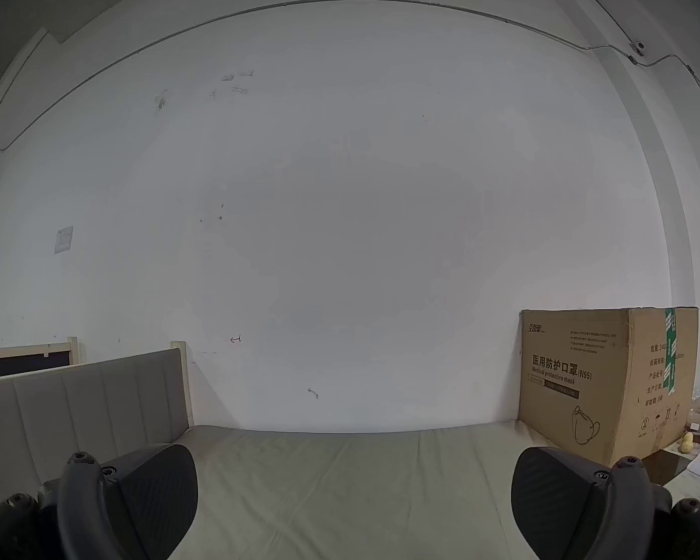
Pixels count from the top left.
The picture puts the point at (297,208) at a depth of 1.20 metres.
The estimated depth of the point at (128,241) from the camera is 1.21 metres.
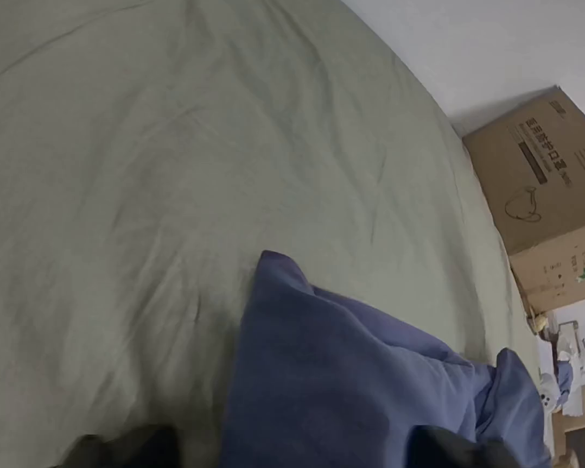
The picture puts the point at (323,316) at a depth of 0.13 metres.
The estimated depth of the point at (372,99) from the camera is 0.39 metres.
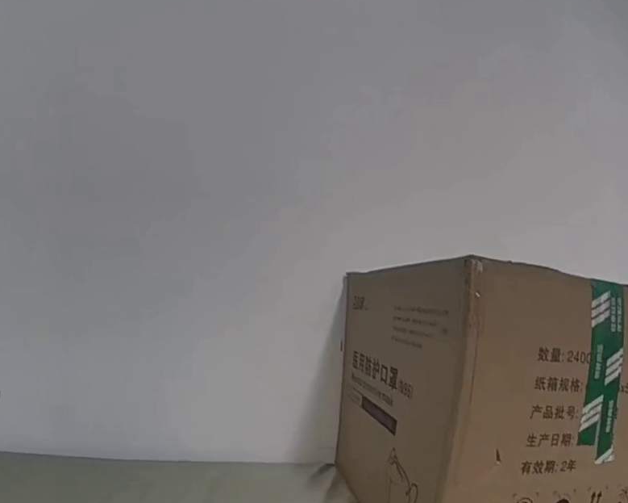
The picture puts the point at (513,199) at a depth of 1.33 metres.
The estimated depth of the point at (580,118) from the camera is 1.42 metres.
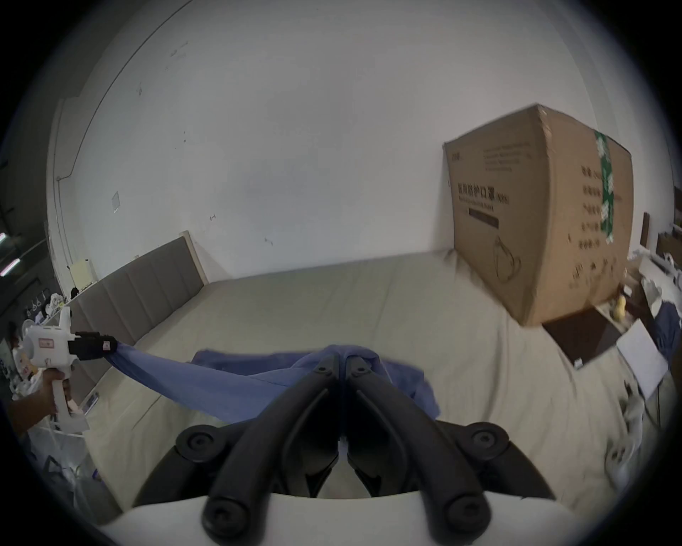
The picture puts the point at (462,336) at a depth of 0.39 metres.
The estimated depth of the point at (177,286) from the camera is 0.94 metres.
